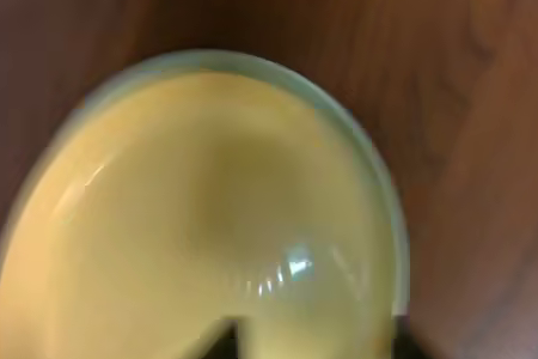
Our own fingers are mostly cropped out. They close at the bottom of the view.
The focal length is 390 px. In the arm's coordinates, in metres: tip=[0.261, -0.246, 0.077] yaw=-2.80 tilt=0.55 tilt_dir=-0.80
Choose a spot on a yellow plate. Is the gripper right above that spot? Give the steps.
Yellow plate: pixel (184, 221)
Where the gripper would land: (359, 296)
Error right in the image ≈ -0.083 m
Error up in the image ≈ 0.035 m
Image right, in the arm's axes = (cos(yaw), sin(yaw)) = (cos(-2.80), sin(-2.80)) = (-0.942, -0.335)
Image up, in the arm's axes = (-sin(yaw), cos(yaw)) = (0.335, -0.942)
Move = error right × image right + error up × image up = -0.083 × (-0.942, -0.335) + 0.035 × (0.335, -0.942) = (0.090, -0.005) m
Target = tip + move = (0.261, -0.246) + (0.090, -0.005) = (0.351, -0.251) m
Distance to move = √(0.090² + (-0.005)²) = 0.090 m
Lined up (within 0.02 m)? 0.090 ≥ 0.02, so no
